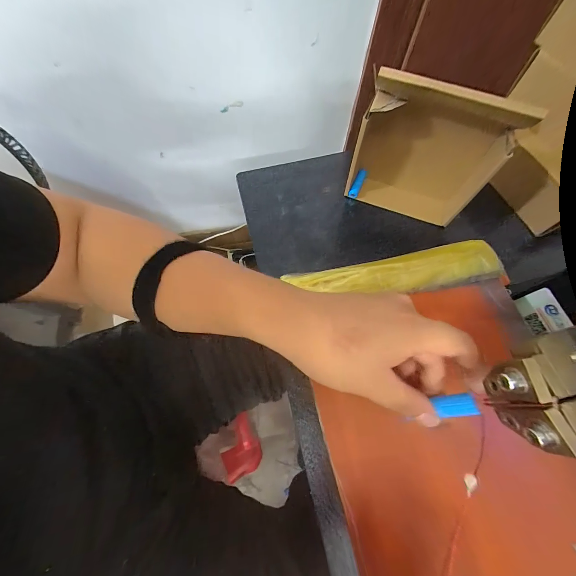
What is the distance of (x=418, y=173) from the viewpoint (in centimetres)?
39.8

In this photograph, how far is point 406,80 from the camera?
27.2 centimetres

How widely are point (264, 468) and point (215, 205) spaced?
0.864 metres

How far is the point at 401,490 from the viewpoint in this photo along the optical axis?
0.202 m

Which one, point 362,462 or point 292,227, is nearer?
point 362,462

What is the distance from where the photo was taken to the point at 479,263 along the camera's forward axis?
0.257 meters

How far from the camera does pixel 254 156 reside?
2.332 ft

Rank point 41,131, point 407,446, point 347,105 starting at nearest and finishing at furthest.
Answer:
point 407,446, point 41,131, point 347,105

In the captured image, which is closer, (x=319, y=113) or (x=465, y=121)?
(x=465, y=121)

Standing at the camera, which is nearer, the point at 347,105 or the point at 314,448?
the point at 314,448

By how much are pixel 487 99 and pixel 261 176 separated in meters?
0.302

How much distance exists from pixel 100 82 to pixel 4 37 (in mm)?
136

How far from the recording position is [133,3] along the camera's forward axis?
0.327m

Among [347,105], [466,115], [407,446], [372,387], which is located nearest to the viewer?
[372,387]

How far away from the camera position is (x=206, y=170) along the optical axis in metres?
0.714

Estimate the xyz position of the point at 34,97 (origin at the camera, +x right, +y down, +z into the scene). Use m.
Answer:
(-0.500, -0.376, 0.527)

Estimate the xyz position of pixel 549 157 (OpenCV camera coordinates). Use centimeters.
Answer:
(36.9, -18.4, 37.7)

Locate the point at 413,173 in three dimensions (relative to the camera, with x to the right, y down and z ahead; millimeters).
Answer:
(189, -172, 402)

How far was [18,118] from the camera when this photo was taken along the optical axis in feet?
1.845

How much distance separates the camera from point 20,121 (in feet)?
1.855

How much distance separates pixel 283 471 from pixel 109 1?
1.130m

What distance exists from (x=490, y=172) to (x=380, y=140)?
0.144 metres

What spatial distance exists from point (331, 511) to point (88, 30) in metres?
0.722
